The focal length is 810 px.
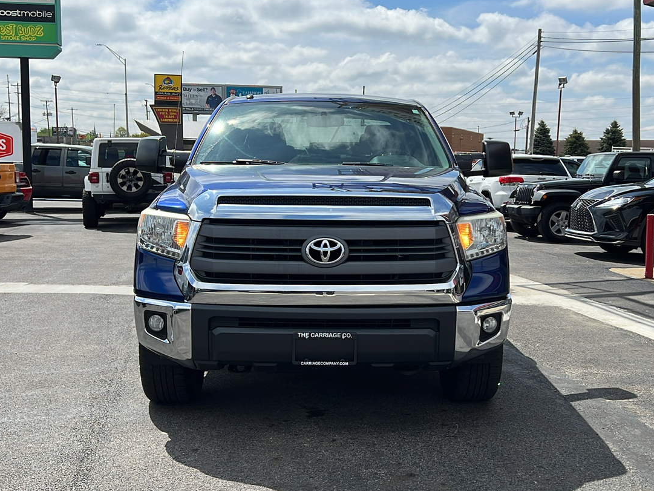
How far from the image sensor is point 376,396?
194 inches

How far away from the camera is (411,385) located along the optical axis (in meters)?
5.19

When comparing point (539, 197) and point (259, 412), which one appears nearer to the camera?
point (259, 412)

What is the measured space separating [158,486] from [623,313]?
19.4ft

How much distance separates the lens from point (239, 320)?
394 cm

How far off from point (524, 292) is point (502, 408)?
4.78 meters

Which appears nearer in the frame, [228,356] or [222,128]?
[228,356]

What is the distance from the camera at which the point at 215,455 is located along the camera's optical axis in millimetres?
3937

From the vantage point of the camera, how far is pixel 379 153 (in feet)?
17.7

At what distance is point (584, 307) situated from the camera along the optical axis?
27.5 ft

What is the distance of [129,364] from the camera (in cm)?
575

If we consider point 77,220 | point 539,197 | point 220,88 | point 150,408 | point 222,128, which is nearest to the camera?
point 150,408

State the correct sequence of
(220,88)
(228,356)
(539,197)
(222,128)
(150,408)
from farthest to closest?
(220,88)
(539,197)
(222,128)
(150,408)
(228,356)

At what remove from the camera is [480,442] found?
4.11 metres

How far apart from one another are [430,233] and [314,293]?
646mm

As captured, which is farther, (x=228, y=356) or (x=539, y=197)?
(x=539, y=197)

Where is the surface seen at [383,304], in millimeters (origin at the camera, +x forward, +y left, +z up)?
(3902, -273, -284)

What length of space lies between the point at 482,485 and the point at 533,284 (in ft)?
22.5

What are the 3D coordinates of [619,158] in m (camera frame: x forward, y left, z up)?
(15.83, -5.79, 1.71)

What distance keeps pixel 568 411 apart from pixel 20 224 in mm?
16627

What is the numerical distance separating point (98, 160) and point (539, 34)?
32.9m

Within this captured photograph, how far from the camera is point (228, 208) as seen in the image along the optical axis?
398 cm

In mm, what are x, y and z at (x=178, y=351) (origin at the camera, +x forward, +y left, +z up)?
(4005, 728, -521)
